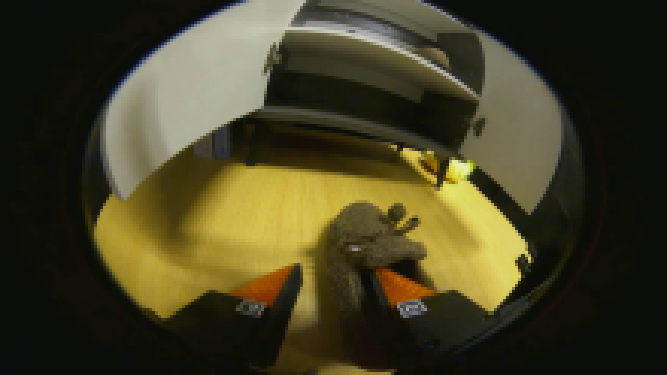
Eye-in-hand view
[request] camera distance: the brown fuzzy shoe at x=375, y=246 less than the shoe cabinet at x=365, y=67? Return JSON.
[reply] {"answer": true}
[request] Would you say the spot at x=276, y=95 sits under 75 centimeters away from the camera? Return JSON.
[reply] {"answer": true}
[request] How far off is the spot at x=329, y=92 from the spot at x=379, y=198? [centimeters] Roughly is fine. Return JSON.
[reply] {"answer_cm": 42}
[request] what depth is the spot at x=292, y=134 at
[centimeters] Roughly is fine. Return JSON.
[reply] {"answer_cm": 51}
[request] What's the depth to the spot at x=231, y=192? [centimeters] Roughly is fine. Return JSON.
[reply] {"answer_cm": 24}
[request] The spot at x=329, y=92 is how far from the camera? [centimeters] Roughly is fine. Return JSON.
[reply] {"answer_cm": 46}
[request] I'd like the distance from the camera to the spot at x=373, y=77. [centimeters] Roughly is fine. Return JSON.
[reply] {"answer_cm": 42}
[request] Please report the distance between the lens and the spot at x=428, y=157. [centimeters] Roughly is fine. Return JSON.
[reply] {"answer_cm": 51}
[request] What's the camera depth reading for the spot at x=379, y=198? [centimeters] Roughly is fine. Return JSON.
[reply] {"answer_cm": 31}
